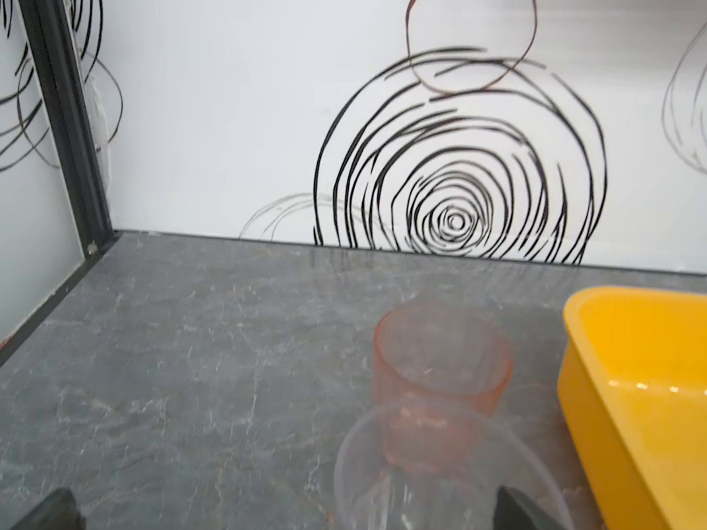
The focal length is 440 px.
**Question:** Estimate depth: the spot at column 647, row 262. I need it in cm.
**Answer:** The camera is separated from the spot at column 647, row 262 by 55.2 cm.

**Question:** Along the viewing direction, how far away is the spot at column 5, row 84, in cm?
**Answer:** The z-distance from the camera to the spot at column 5, row 84 is 37.3 cm.

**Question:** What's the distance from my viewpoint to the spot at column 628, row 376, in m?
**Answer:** In camera coordinates, the spot at column 628, row 376 has a depth of 0.345 m.

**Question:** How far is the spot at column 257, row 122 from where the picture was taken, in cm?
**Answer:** The distance between the lens and the spot at column 257, row 122 is 48.8 cm.

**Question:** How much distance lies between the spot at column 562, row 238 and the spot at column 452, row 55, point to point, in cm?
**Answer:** The 3D distance between the spot at column 562, row 238 and the spot at column 452, row 55 comes to 23.1 cm.

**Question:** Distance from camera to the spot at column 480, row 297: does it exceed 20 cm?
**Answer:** Yes

